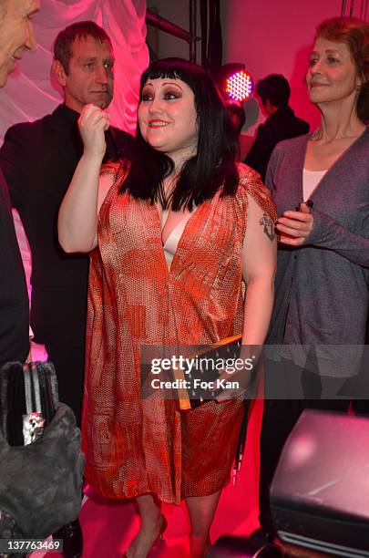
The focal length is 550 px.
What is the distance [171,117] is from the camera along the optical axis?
5.27ft

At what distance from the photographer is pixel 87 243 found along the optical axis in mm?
1668

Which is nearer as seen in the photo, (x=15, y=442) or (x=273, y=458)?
(x=15, y=442)

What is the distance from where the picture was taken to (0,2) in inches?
45.3

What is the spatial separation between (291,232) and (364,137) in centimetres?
50

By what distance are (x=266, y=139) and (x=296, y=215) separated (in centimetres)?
248

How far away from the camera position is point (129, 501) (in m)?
2.23

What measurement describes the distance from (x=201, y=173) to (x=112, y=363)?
661 millimetres

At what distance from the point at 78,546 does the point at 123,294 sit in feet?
3.31

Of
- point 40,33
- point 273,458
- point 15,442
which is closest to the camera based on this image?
point 15,442

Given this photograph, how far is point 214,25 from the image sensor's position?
17.8 ft

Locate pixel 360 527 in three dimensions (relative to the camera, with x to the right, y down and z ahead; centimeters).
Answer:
(17, 24, 53)

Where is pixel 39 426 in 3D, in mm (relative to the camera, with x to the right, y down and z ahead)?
(-274, 278, 1031)

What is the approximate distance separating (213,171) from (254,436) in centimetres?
185

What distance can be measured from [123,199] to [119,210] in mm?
44

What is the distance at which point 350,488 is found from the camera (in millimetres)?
553

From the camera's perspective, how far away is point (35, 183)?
2.00 meters

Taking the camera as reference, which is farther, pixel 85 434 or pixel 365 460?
pixel 85 434

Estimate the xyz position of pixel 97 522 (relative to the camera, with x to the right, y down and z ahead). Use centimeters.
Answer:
(-35, 98, 219)

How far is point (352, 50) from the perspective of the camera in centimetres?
182

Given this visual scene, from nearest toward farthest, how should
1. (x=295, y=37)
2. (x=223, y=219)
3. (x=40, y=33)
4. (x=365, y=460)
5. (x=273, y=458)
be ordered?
(x=365, y=460) < (x=223, y=219) < (x=273, y=458) < (x=40, y=33) < (x=295, y=37)

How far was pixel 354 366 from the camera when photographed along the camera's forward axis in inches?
69.0

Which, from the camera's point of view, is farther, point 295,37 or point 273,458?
point 295,37
